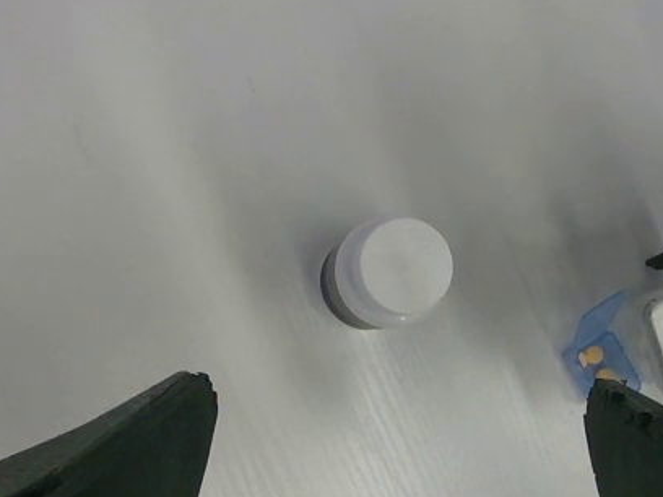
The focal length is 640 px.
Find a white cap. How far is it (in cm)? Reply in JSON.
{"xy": [389, 272], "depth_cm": 25.2}
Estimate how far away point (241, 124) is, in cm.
32.4
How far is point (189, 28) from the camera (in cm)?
31.9
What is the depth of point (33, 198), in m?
0.30
